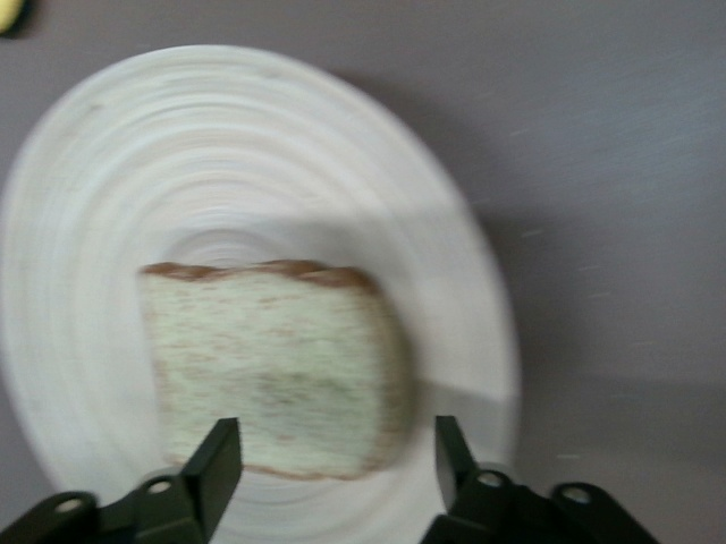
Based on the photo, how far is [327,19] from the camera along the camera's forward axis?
21.6 cm

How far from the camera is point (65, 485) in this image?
28.6 cm

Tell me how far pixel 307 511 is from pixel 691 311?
0.694 ft

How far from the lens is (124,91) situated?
0.214 m

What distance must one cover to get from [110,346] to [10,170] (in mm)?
158

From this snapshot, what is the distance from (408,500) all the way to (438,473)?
0.075m

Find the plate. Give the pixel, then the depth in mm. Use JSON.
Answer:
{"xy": [102, 170], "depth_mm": 238}

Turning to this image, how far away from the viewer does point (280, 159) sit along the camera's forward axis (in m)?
0.206

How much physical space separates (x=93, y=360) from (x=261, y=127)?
7.57 inches

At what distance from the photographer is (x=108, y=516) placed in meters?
0.106

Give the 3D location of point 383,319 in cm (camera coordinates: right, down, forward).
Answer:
(0.8, 2.0, 19.5)

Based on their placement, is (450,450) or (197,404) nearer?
(450,450)

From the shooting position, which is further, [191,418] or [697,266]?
[191,418]

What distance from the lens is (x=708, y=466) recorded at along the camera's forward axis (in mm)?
190

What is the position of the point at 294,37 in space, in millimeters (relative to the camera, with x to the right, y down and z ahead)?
(-37, -121, 224)

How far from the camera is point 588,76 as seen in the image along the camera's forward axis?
0.595 feet

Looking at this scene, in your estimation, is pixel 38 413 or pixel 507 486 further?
pixel 38 413

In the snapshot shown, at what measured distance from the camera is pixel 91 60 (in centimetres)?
27.2
